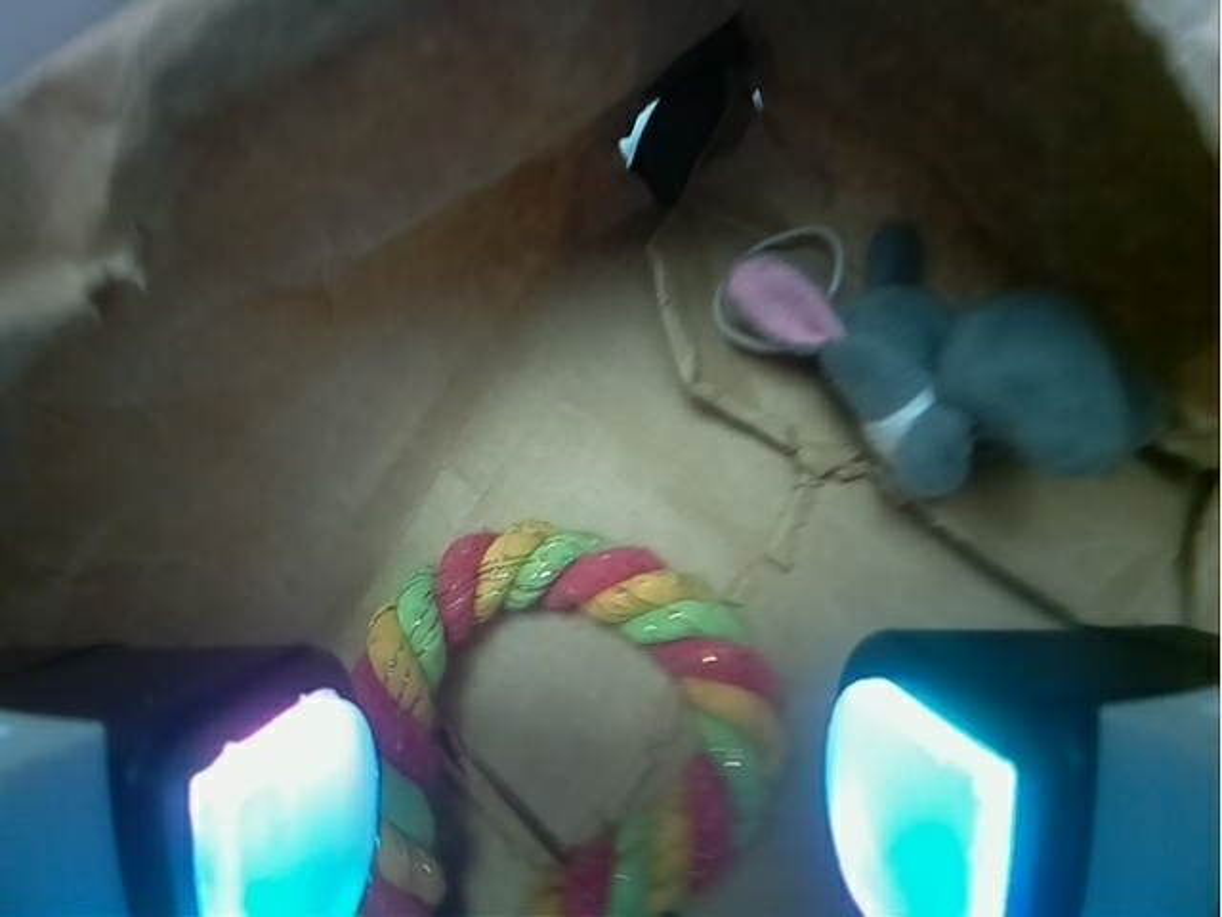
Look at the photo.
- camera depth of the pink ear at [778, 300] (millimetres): 131
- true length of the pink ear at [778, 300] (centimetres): 2.5
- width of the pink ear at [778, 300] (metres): 0.015
